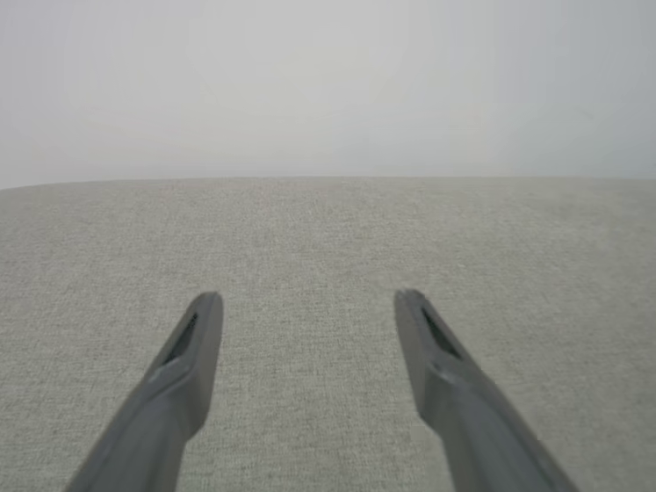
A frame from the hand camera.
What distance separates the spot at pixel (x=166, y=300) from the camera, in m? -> 0.262 m
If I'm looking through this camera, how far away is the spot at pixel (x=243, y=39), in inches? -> 19.4 in
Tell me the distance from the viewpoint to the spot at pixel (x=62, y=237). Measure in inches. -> 12.8 in
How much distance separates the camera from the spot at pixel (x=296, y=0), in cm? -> 47.5 cm
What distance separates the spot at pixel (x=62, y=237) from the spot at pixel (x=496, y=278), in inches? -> 12.5 in
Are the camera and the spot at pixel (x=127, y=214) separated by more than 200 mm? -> yep
